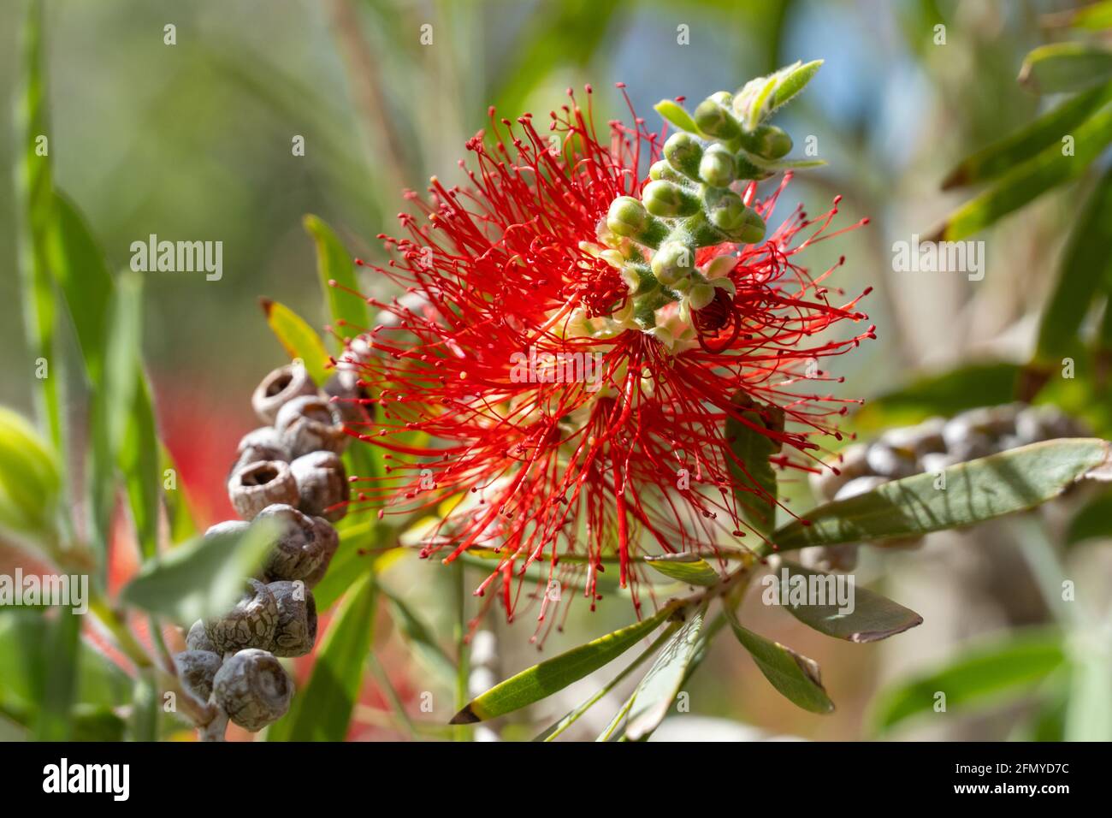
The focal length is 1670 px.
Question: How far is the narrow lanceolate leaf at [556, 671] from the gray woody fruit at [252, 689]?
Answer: 2.7 centimeters

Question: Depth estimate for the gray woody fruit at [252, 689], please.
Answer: 14.3 centimeters

